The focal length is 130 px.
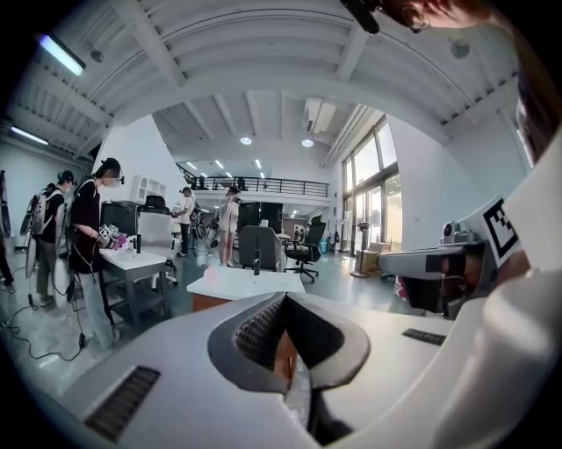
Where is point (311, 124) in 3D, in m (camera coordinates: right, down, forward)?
(1.039, -3.677, 4.099)

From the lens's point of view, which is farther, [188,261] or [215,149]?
[215,149]

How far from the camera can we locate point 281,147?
6691 millimetres

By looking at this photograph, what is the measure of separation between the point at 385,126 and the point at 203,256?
20.533ft

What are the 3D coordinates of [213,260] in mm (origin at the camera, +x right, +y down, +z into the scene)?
(-1628, 812, 2896)

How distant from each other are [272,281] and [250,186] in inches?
279.33

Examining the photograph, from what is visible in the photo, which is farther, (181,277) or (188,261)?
(188,261)

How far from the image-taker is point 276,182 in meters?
6.822

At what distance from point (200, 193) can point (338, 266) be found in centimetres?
759.6

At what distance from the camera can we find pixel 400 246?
2.338m

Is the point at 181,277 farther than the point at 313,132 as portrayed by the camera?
No

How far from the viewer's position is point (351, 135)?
13.615 ft

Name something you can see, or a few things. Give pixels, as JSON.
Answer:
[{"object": "person", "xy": [88, 228]}]

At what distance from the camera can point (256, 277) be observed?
0.866 m

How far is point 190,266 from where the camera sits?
2.199 meters

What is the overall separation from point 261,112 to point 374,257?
710.1 cm

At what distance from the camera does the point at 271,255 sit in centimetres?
128.4

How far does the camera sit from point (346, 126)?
3.813 m
